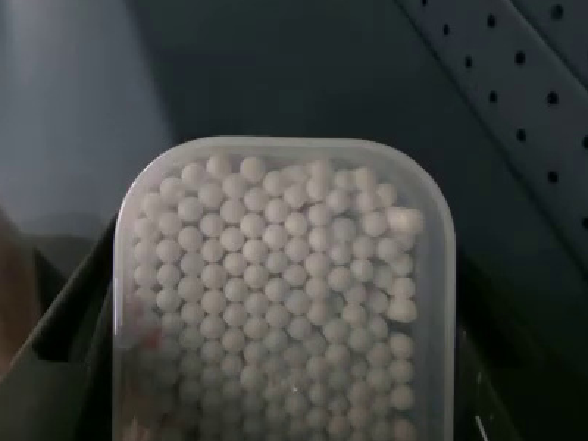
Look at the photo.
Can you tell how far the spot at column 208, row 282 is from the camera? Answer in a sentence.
The estimated depth of the spot at column 208, row 282 from the camera is 9.5 cm.
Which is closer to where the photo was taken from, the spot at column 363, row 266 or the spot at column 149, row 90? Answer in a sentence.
Comparing the spot at column 363, row 266 and the spot at column 149, row 90, the smaller distance from the camera belongs to the spot at column 363, row 266.
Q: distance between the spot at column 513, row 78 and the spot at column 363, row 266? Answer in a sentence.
Between the spot at column 513, row 78 and the spot at column 363, row 266, the distance is 17.7 cm.
